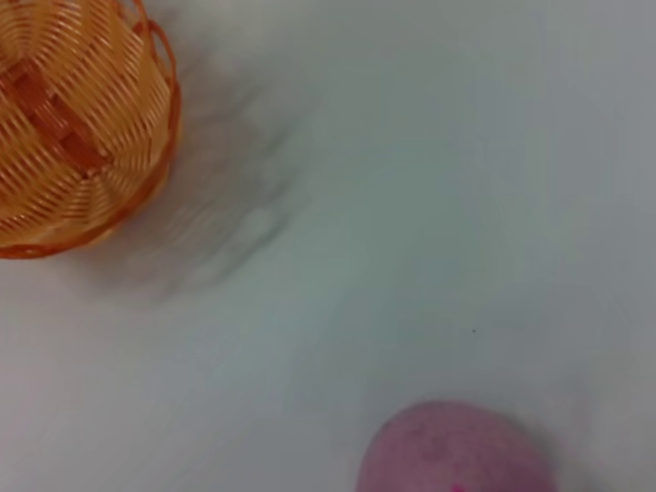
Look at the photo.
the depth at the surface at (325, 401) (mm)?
235 mm.
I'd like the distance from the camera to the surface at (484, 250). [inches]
9.7 in.
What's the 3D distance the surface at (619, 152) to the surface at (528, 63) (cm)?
5.5 cm.
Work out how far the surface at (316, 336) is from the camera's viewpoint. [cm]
24.4 cm.
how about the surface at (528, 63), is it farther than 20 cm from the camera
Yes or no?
Yes.
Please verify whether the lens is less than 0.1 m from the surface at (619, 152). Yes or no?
No.
